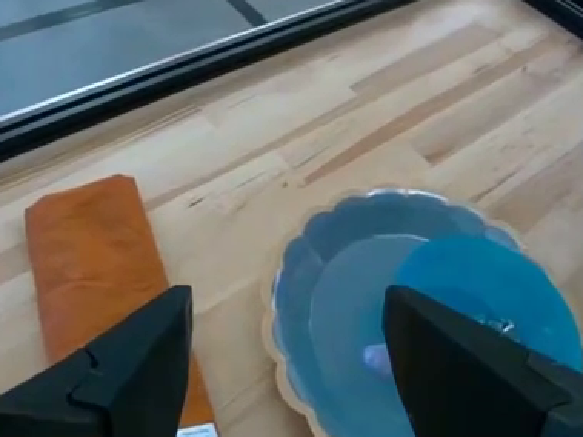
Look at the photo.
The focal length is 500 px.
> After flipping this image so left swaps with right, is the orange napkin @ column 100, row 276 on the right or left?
right
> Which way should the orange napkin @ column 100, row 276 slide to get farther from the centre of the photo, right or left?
left
